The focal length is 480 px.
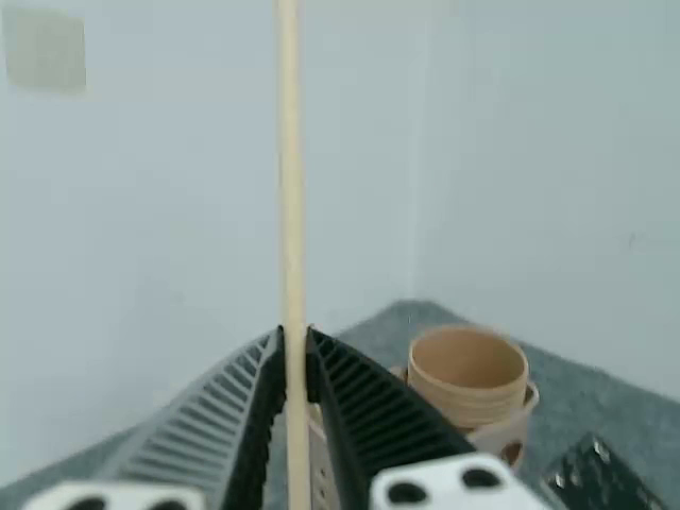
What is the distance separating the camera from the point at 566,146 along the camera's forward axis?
64.3 cm

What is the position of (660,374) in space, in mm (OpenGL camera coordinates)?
(414, -145, -614)

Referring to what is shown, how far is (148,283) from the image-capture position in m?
0.481

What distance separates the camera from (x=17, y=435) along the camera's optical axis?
440 millimetres

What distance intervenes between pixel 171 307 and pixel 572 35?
596mm

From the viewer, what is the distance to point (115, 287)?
45.8 cm

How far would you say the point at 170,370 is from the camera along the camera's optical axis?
0.528 meters

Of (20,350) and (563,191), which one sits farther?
(563,191)

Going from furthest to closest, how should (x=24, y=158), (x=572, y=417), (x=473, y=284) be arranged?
(x=473, y=284), (x=572, y=417), (x=24, y=158)

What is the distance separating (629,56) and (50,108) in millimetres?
627

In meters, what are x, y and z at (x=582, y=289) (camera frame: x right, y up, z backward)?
(0.341, -0.039, -0.667)

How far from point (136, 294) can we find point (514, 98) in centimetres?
56.3

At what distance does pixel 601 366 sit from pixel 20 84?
29.11 inches

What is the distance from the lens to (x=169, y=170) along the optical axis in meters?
0.471

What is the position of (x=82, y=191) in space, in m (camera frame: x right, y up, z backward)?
(-0.222, 0.061, -0.421)

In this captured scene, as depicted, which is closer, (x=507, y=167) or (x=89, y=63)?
(x=89, y=63)

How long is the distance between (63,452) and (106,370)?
0.289 feet

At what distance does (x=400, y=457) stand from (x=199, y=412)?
39 millimetres

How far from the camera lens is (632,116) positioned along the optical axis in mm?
584

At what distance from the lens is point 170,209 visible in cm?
48.2

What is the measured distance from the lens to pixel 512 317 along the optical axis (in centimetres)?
75.3

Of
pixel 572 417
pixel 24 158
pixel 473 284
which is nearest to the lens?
pixel 24 158

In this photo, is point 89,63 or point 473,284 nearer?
point 89,63
